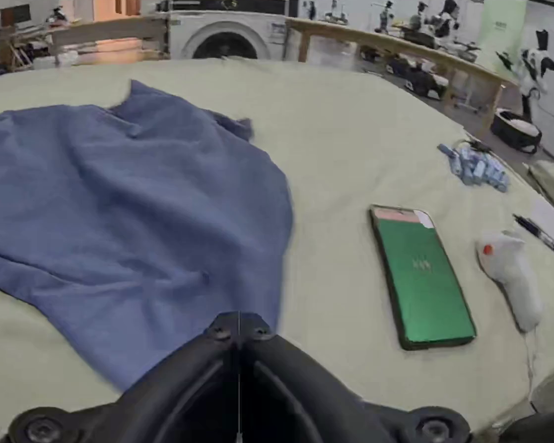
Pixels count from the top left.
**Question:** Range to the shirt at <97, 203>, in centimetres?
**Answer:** 23.1 cm

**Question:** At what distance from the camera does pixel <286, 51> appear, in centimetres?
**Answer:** 131.6 cm

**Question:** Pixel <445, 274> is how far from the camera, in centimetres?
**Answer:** 24.1 cm

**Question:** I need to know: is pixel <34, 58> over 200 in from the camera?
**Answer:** No

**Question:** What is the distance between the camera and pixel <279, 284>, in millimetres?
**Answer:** 209 mm

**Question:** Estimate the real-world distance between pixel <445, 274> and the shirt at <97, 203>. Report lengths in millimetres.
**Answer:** 338 mm

